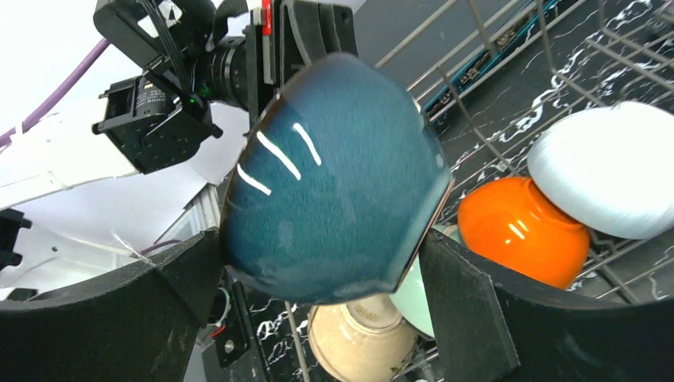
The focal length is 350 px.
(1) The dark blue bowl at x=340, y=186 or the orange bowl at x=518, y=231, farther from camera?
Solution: The orange bowl.
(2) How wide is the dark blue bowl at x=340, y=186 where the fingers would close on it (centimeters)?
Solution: About 7.3 cm.
